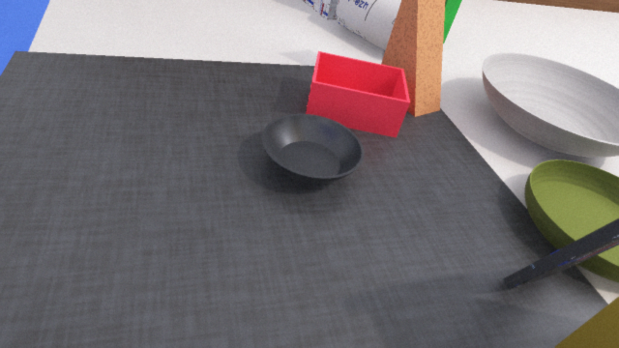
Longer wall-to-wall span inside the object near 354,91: 9 cm
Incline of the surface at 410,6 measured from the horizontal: 90 degrees
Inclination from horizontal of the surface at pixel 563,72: 61 degrees
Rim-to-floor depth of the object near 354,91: 4 cm
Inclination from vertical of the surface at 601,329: 0 degrees
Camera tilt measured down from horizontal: 41 degrees
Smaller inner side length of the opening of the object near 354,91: 6 cm
